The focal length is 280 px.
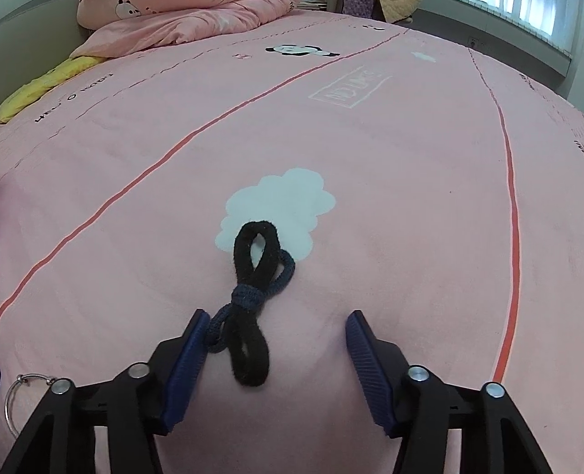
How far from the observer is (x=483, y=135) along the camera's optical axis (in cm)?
22.9

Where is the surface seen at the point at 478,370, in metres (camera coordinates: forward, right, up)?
(0.092, 0.083, -0.057)

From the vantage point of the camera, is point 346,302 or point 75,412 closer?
point 75,412

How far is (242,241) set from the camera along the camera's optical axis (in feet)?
0.430

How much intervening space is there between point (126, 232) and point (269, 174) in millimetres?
93

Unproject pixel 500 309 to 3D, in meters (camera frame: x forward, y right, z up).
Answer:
(0.110, 0.107, -0.035)

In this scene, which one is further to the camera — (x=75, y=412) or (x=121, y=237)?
(x=121, y=237)

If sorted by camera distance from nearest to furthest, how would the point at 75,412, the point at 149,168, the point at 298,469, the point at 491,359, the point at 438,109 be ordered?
the point at 75,412
the point at 298,469
the point at 491,359
the point at 149,168
the point at 438,109

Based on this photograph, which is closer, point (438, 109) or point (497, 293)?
point (497, 293)

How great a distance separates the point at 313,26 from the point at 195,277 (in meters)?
0.855

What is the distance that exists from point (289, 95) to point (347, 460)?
28.8 centimetres

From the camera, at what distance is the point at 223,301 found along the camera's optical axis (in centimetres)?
11.5

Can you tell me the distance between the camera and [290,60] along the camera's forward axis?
35.6 centimetres

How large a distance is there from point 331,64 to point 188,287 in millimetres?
368

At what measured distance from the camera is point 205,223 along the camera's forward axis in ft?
0.475

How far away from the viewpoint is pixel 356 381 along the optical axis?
9.4 centimetres

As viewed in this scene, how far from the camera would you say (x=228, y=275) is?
0.124 m

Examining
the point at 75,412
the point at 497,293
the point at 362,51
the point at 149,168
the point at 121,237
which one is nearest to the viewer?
the point at 75,412

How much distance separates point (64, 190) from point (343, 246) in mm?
220

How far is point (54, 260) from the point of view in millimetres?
126

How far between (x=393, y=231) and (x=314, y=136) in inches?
3.97

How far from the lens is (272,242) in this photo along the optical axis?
0.128 m

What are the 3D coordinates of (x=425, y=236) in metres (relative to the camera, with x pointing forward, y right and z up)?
(0.140, 0.073, 0.001)
